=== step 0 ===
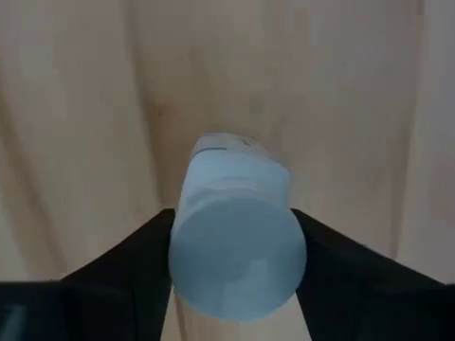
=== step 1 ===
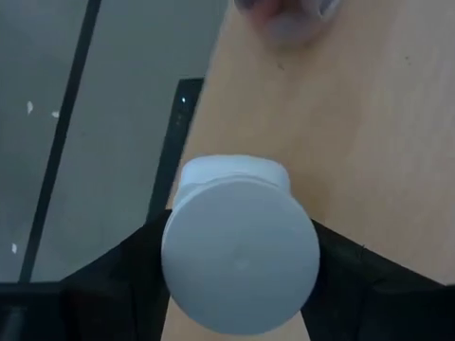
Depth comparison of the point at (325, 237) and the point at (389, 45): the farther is the point at (389, 45).
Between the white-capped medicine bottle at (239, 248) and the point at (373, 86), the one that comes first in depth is the white-capped medicine bottle at (239, 248).
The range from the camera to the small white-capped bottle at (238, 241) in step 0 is 0.082 m.
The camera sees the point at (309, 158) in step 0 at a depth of 0.174 m.
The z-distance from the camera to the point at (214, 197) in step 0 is 0.082 m.
